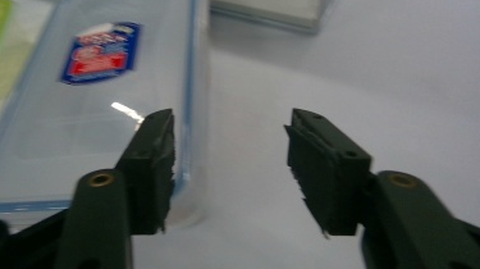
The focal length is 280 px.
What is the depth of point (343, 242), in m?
0.159
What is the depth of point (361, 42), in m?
0.234
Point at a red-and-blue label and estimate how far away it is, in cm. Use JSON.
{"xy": [101, 54], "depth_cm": 17.8}
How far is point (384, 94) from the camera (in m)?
0.205
